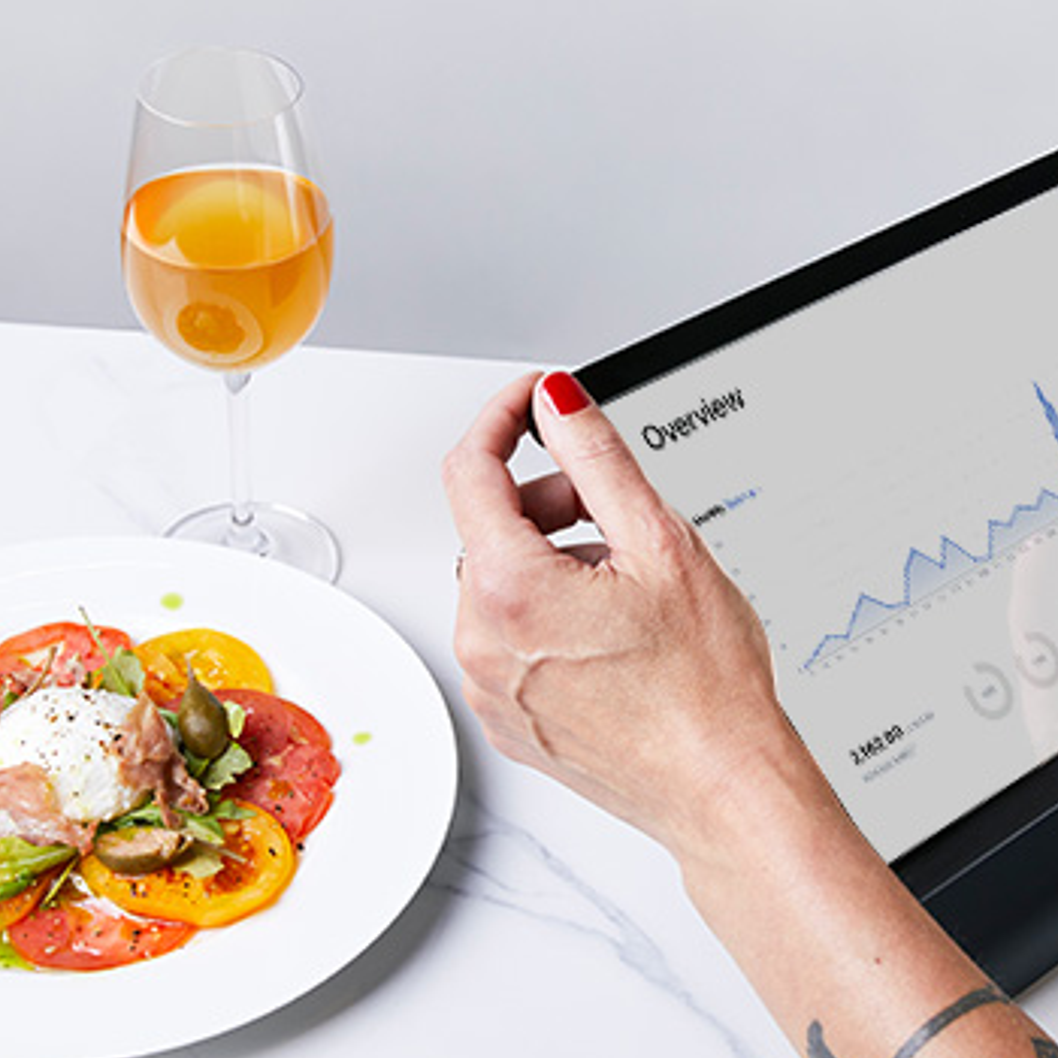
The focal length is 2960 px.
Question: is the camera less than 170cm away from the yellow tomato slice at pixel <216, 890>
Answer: Yes.

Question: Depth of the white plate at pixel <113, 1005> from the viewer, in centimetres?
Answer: 100.7

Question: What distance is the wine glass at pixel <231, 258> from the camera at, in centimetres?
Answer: 116.5

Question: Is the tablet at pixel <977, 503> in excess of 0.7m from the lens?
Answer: Yes.

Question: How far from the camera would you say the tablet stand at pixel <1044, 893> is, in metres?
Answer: 1.076

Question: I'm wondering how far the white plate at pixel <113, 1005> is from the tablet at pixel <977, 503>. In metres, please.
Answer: 0.354

